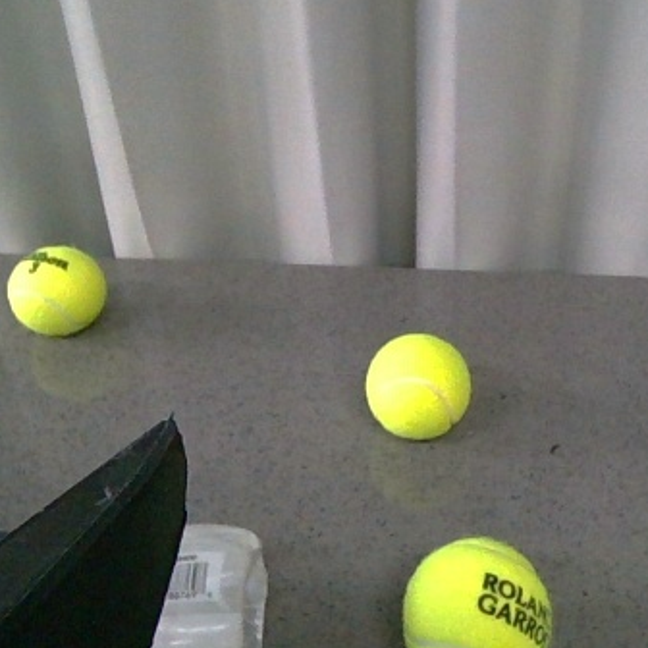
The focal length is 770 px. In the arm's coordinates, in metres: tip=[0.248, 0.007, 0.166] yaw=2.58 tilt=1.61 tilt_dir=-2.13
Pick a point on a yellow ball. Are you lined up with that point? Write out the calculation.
Yellow ball: at (479, 621)
Going straight down, the gripper lands: below the picture
Error right in the picture ≈ 0.006 m
Error up in the picture ≈ 0.141 m
Picture right, in the arm's axes = (cos(yaw), sin(yaw)) = (cos(2.58), sin(2.58)) = (-0.846, 0.533)
Picture up, in the arm's axes = (-sin(yaw), cos(yaw)) = (-0.533, -0.846)
Move = error right × picture right + error up × picture up = 0.006 × (-0.846, 0.533) + 0.141 × (-0.533, -0.846) = (-0.080, -0.116) m
Target = tip + move = (0.248, 0.007) + (-0.080, -0.116) = (0.168, -0.109) m
Length of the move = √((-0.080)² + (-0.116)²) = 0.141 m
Lined up (within 0.02 m)? 0.141 ≥ 0.02, so no
